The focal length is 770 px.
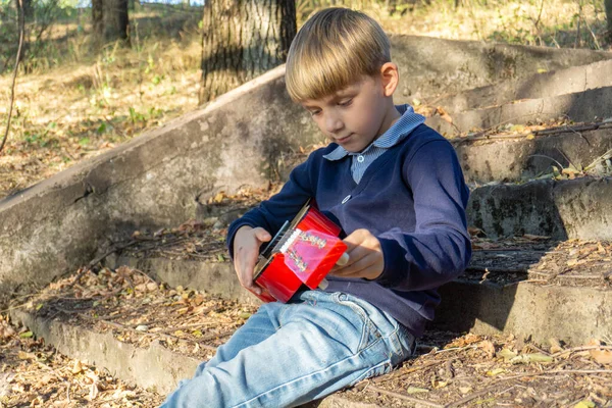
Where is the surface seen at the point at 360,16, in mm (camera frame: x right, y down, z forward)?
(181, -619, 2561)

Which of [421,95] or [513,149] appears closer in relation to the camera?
[513,149]

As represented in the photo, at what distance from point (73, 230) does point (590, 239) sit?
2907mm

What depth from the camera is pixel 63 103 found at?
7.80 m

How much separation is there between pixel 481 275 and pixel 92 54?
8347 millimetres

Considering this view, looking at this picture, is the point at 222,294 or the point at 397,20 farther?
the point at 397,20

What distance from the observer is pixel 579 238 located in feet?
10.5

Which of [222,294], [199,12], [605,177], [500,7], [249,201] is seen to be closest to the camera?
[605,177]

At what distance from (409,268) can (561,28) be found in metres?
5.77

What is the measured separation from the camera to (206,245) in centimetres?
431

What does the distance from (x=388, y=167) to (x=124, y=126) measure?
456 centimetres

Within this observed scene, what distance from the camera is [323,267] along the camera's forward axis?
189 cm

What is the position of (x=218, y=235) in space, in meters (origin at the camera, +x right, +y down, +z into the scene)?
(-0.51, 0.18, 4.49)

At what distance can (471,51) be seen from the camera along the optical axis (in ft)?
17.7

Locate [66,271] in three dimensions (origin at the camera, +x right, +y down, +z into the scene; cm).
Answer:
(-141, 40, 457)

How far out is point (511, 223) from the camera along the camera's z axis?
3471 millimetres

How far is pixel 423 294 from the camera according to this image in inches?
99.3

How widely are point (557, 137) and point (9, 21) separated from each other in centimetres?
1056

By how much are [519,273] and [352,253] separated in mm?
1068

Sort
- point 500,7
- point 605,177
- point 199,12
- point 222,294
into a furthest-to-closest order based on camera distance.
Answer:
point 199,12
point 500,7
point 222,294
point 605,177

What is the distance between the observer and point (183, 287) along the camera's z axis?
4121 mm

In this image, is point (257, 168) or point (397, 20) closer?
point (257, 168)

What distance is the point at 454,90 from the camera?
5.44 m
